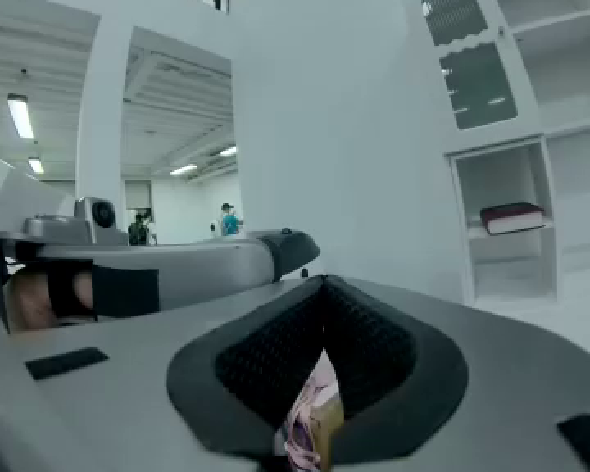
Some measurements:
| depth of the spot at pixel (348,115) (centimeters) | 104.9 |
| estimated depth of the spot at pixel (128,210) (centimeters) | 585.1 |
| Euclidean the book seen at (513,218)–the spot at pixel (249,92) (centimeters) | 160.9 |
